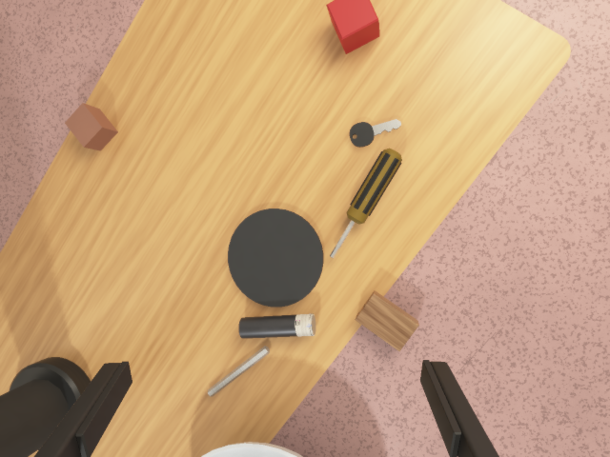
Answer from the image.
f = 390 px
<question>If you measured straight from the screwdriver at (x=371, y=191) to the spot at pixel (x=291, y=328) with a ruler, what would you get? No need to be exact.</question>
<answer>131 millimetres.</answer>
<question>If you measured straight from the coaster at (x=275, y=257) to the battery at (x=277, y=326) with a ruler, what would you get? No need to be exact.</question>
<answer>58 millimetres.</answer>
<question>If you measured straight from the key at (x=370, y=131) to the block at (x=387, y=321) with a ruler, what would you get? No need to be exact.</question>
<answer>155 millimetres.</answer>
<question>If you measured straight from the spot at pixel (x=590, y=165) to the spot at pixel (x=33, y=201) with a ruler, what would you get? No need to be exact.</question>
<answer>503 millimetres.</answer>
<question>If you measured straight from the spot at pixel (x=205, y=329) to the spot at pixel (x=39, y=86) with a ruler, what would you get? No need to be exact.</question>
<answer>298 millimetres.</answer>
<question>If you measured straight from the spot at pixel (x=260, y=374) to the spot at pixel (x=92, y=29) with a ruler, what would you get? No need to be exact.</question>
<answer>367 millimetres.</answer>
